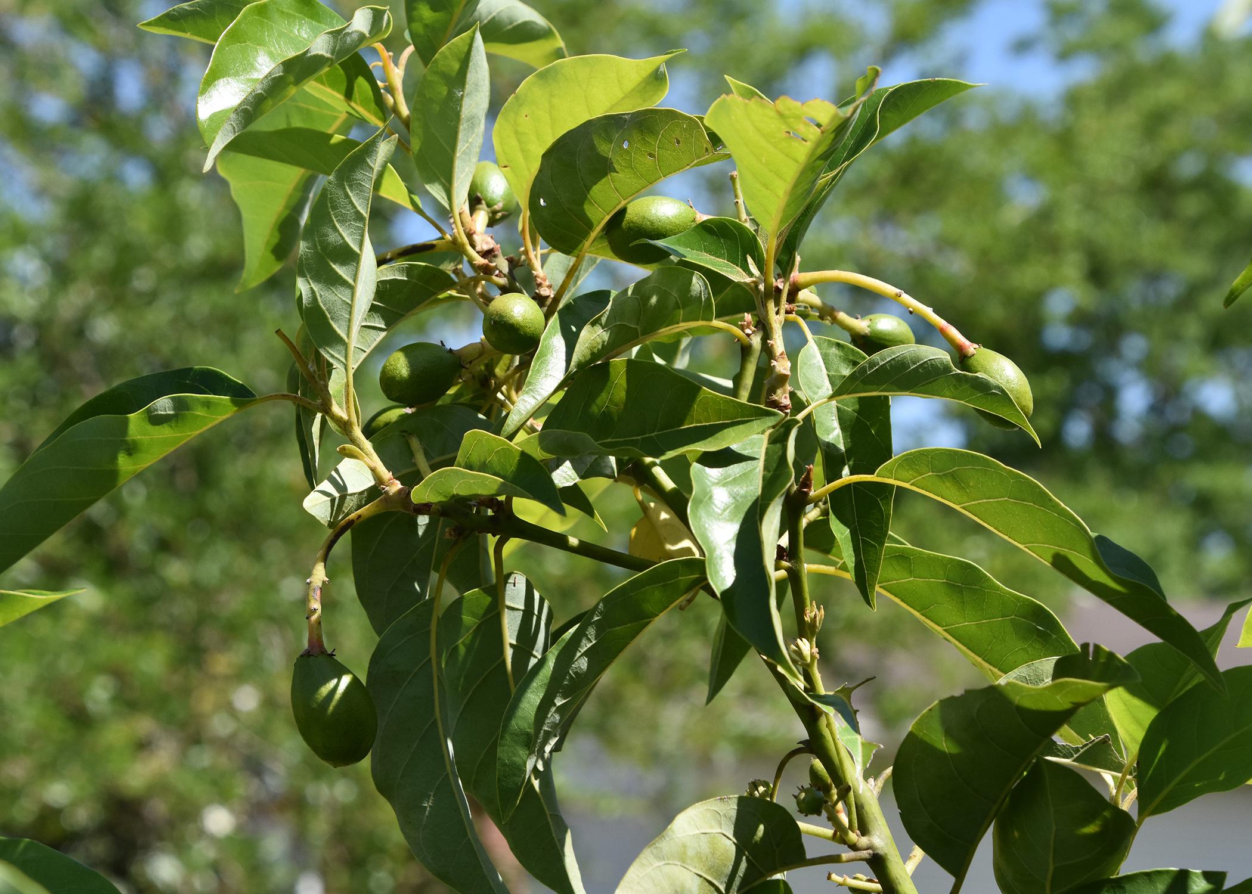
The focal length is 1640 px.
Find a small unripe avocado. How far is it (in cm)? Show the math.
Location: (332, 710)
Endpoints: (307, 655), (356, 761)
Span in pixels = sqrt((356 - 307)**2 + (761 - 655)**2) = 117 px
Actual span ~ 4.9 cm
Depth = focal length * actual span / span in pixels = 1640 * 4.9 / 117 = 68.7 cm
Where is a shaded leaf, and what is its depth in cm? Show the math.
Location: (580, 671)
Endpoints: (497, 781), (675, 559)
Span in pixels = sqrt((675 - 497)**2 + (781 - 559)**2) = 285 px
Actual span ~ 11.3 cm
Depth = focal length * actual span / span in pixels = 1640 * 11.3 / 285 = 65.0 cm
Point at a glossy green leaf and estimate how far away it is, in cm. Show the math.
Location: (1049, 536)
Endpoints: (909, 451), (1220, 676)
Span in pixels = sqrt((1220 - 909)**2 + (676 - 451)**2) = 384 px
Actual span ~ 14.8 cm
Depth = focal length * actual span / span in pixels = 1640 * 14.8 / 384 = 63.2 cm
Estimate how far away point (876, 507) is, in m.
0.66
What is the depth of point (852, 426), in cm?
69.0
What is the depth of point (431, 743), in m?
0.72
